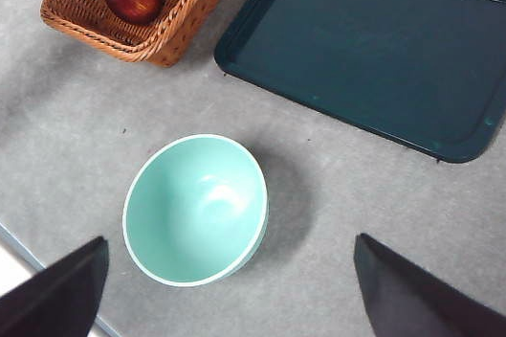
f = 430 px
[request] What is the forward (approach-axis) distance from the jaw tips to the turquoise ceramic bowl at 196,209? (Unit: m) No need to be exact.
[reply] 0.24 metres
[request] In the left-right direction, how far is the turquoise ceramic bowl at 196,209 from the fingers? (Unit: m) No need to be exact.
[reply] 0.03 metres left
[request] Need to align with the dark teal rectangular tray at 377,51: what's my horizontal and vertical correction? (Unit: m) No need to be exact.
[reply] 0.13 metres right and 0.01 metres up
[request] How far is the dark teal rectangular tray at 377,51 beyond where the jaws currently end, along the gripper axis? (Unit: m) No need to be exact.
[reply] 0.29 metres
